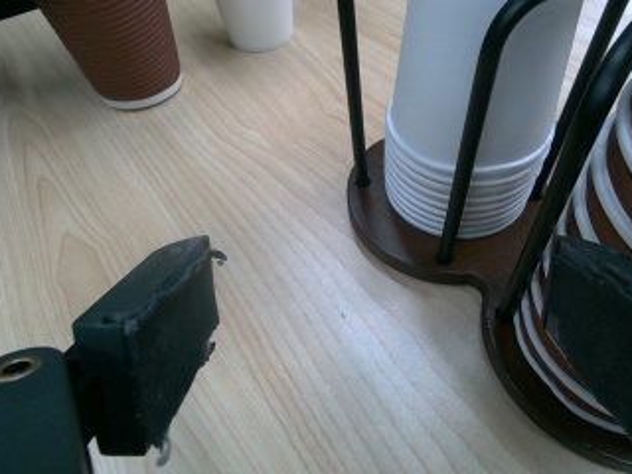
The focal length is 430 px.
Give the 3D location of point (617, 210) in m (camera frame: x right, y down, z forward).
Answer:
(0.075, -0.007, 0.101)

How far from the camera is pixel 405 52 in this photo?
166mm

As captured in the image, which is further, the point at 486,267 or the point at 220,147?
the point at 220,147

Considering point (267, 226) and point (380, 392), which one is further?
point (267, 226)

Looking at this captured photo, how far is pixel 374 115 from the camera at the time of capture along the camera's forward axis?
291mm

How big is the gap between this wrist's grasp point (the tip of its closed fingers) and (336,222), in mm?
128

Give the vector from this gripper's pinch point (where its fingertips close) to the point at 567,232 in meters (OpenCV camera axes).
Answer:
(0.062, -0.008, 0.017)

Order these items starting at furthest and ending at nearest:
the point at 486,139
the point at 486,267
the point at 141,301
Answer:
1. the point at 486,267
2. the point at 486,139
3. the point at 141,301

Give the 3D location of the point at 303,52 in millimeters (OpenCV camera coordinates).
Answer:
(-10, -150, 348)

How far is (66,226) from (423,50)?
8.76 inches

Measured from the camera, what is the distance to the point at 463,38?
0.454ft

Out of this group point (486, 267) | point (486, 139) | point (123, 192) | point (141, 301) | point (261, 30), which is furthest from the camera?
point (261, 30)

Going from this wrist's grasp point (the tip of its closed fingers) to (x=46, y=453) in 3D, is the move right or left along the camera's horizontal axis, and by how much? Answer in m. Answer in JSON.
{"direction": "left", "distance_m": 0.047}

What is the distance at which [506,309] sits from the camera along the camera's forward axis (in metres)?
0.173

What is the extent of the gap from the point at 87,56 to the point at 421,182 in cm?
24.3

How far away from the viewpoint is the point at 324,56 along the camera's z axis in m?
0.342

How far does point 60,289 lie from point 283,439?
0.145m

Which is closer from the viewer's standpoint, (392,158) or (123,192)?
(392,158)

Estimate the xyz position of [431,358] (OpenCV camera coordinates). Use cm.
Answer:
(5.1, 5.4, 18.6)

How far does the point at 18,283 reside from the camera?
23.9 centimetres

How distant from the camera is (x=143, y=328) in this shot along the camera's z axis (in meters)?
0.067

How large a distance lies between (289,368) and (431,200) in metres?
0.099

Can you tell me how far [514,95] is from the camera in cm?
14.8

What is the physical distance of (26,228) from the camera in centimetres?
26.3

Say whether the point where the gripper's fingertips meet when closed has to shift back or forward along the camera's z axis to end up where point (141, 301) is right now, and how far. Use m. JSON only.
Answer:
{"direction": "back", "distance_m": 0.041}

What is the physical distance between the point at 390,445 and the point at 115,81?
290mm

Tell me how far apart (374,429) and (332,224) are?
109mm
